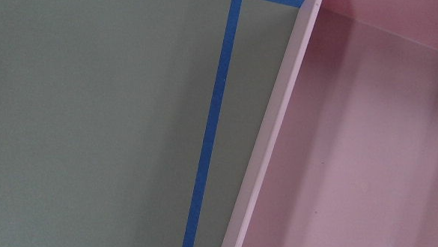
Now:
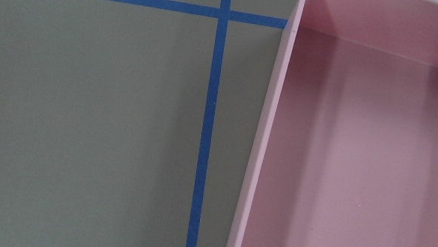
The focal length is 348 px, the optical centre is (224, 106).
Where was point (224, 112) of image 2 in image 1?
[234, 90]
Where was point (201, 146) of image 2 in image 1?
[208, 123]
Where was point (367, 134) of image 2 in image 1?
[378, 120]
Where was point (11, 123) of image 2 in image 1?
[13, 90]
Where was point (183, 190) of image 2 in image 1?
[188, 167]
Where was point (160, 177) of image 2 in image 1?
[165, 153]
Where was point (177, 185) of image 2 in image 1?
[182, 162]
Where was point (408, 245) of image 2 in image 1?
[412, 234]
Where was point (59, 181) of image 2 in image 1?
[61, 152]
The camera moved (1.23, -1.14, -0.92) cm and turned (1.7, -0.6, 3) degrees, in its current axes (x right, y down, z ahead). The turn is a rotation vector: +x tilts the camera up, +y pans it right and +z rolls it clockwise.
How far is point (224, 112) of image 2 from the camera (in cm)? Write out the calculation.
Same point in image 1: (234, 90)
Lens distortion: small
Corrected for the turn = (234, 90) rotated by (-1.7, 0.6, -3) degrees = (237, 100)
Disparity in x = 237 − 224 = 13 px
Pixels from centre = 237 − 224 = 13 px
Depth = (focal length × move right − pixels from centre × move ahead) ÷ disparity = (348 × 1.23 − 13 × (-0.92)) ÷ 13 = (428.04 − (-11.96)) ÷ 13 = 440 ÷ 13 = 33.8 cm
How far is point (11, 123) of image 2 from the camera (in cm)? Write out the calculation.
Same point in image 1: (13, 90)
Lens distortion: small
Corrected for the turn = (13, 90) rotated by (-1.7, 0.6, -3) degrees = (18, 111)
Disparity in y = 111 − 123 = -12 px
Pixels from centre = 111 − 106 = 5 px
Depth = (focal length × move down − pixels from centre × move ahead) ÷ disparity = (348 × (-1.14) − 5 × (-0.92)) ÷ (-12) = (-396.72 − (-4.6)) ÷ (-12) = -392.12 ÷ (-12) = 32.7 cm
